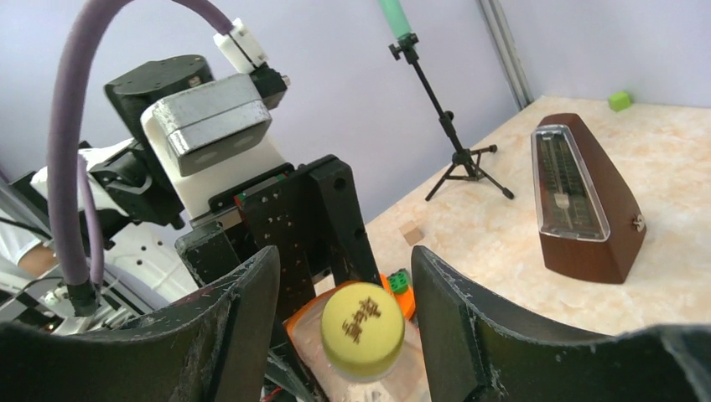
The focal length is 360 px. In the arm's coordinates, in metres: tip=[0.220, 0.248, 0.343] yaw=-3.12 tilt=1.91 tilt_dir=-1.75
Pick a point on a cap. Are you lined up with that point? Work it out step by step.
Cap: pixel (361, 318)
Spot straight below the gripper: below the picture
Error right in the picture: about 0.002 m
Error up in the picture: about -0.031 m (measured parallel to the ground, though from here the point appears above the landing spot)
Picture right, in the arm's axes = (cos(yaw), sin(yaw)) = (cos(-3.12), sin(-3.12)) = (-1.000, -0.022)
Picture up, in the arm's axes = (-sin(yaw), cos(yaw)) = (0.022, -1.000)
Move = error right * picture right + error up * picture up = 0.002 * (-1.000, -0.022) + (-0.031) * (0.022, -1.000) = (-0.003, 0.031) m
New position = tip + move = (0.220, 0.248) + (-0.003, 0.031) = (0.217, 0.279) m
Distance to move = sqrt((-0.003)^2 + 0.031^2) = 0.031 m
Lined up (within 0.02 m)? 0.031 >= 0.02, so no
